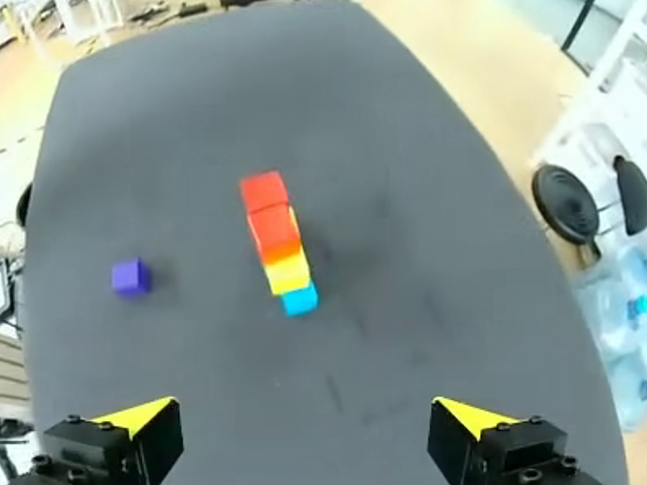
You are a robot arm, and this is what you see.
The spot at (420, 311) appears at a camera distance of 34.4 cm.
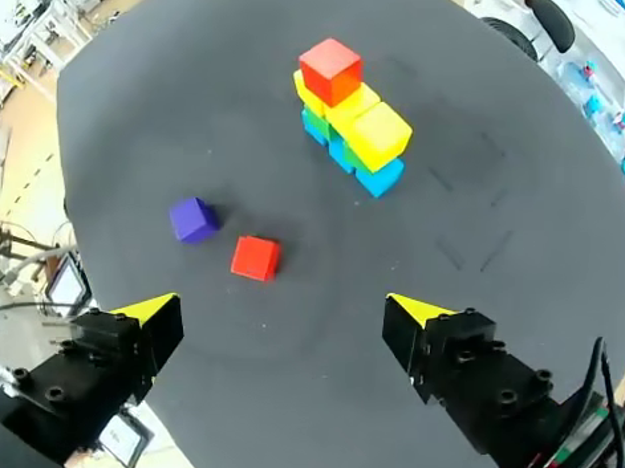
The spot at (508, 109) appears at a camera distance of 25.4 cm.
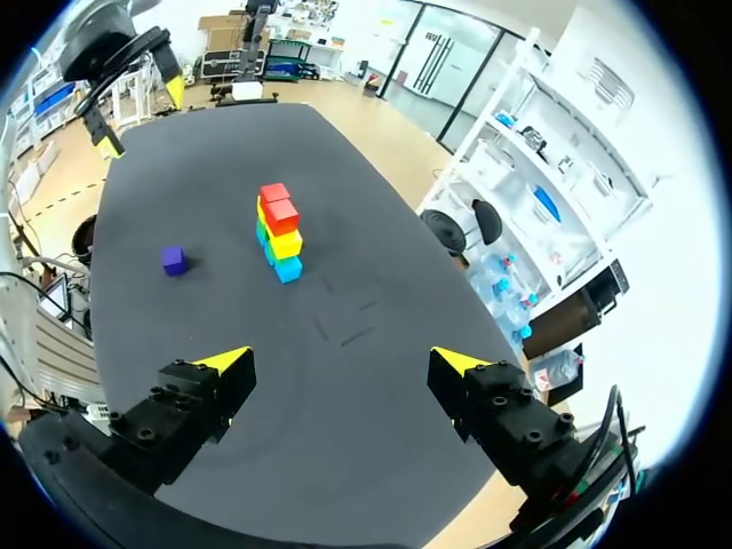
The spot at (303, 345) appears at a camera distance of 30.5 cm.
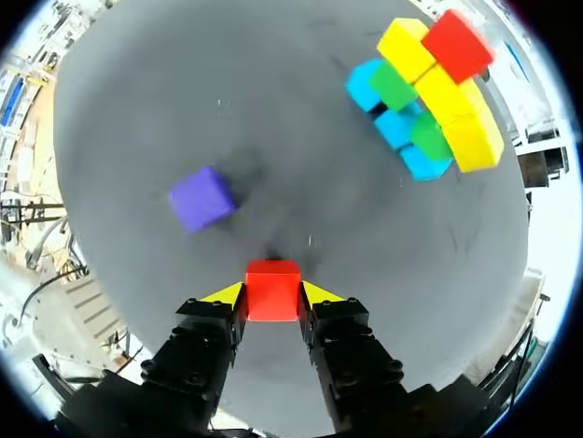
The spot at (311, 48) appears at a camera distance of 13.0 cm.
